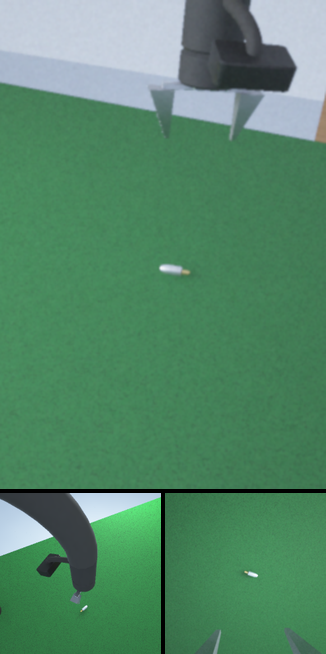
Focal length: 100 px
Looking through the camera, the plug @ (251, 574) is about 27 cm away.
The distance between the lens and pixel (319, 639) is 38 cm.
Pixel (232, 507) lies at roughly 23 cm from the camera.
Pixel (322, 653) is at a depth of 40 cm.
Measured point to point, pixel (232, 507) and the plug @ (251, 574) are 17 cm apart.
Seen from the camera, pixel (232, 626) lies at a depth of 33 cm.
